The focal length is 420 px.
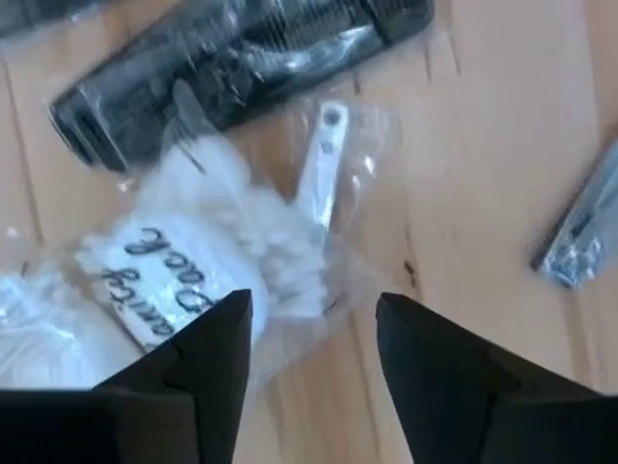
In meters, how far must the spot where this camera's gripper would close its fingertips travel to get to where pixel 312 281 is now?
0.026

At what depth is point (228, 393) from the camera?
3.06 inches

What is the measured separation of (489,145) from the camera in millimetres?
159

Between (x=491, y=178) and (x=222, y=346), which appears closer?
(x=222, y=346)

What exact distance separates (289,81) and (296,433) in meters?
0.138

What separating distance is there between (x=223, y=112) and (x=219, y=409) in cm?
11.2

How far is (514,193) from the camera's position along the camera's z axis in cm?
16.0

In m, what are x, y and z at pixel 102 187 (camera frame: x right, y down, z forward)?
(-0.084, -0.018, 0.163)

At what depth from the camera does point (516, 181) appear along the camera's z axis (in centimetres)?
15.9

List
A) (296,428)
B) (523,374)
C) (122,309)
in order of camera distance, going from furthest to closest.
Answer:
(296,428)
(122,309)
(523,374)

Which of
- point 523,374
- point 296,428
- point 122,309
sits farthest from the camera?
point 296,428

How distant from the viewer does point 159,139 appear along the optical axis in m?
0.154

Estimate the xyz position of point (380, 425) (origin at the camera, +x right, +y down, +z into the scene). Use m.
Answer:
(0.028, 0.077, 0.168)

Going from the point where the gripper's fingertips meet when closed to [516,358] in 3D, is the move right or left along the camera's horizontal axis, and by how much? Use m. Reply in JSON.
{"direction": "right", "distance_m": 0.033}

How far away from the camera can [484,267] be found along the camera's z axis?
6.38 inches

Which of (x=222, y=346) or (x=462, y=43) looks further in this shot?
(x=462, y=43)

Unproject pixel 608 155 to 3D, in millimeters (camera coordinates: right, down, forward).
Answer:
(105, -27, 156)

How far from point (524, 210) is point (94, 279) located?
0.161 metres

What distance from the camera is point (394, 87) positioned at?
158 mm

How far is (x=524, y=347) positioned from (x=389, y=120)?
10.0cm

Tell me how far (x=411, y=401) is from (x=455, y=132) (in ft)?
0.350

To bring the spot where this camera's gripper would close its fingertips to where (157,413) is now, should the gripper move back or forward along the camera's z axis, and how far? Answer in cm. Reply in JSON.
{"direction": "back", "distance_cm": 6.6}

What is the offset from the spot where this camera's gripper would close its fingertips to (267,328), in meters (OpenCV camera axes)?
(-0.016, 0.012, 0.027)

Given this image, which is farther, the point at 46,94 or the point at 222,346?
the point at 46,94

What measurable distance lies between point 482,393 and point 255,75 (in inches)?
5.05

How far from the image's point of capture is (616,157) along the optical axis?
0.155m

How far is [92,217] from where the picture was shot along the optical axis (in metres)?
0.164
